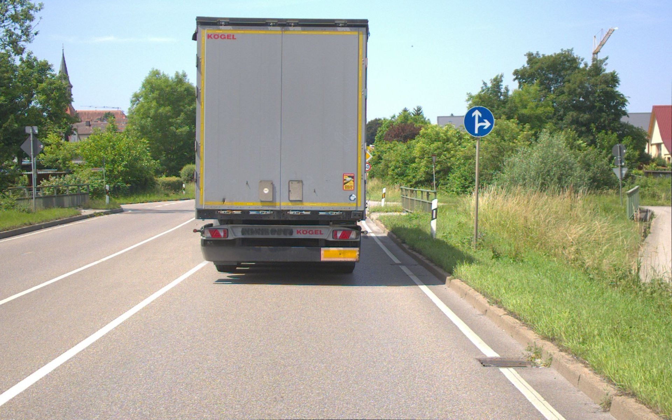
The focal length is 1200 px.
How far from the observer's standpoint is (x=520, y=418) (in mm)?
7938

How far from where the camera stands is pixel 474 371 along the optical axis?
990 centimetres

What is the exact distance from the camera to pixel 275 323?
13060 mm

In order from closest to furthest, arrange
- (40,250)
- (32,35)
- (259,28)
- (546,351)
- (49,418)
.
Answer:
(49,418) < (546,351) < (259,28) < (40,250) < (32,35)

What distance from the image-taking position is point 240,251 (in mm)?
17427

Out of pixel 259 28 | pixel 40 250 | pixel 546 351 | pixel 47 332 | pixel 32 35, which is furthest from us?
pixel 32 35

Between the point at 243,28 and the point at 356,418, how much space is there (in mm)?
10313

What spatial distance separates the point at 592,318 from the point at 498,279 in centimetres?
391

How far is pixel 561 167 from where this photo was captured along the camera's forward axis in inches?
1895

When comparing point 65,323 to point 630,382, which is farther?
point 65,323

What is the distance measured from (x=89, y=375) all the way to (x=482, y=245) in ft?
47.9

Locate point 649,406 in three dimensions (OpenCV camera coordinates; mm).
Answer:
(2020, 1277, 7681)

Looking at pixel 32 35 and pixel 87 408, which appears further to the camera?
pixel 32 35

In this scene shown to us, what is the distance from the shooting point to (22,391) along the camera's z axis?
874 cm

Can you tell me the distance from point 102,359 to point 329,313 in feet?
14.0

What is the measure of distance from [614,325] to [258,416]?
4.84 m

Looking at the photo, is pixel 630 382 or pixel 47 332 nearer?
pixel 630 382

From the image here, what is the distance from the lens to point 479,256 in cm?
2080

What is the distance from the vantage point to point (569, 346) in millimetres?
10135

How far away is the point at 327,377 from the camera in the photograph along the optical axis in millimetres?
9470

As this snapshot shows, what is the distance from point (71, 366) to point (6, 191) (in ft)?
116

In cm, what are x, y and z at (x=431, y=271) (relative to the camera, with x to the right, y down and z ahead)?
(172, 115, 2103)

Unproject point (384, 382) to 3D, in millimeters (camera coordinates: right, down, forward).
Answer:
(400, 1369, 9363)
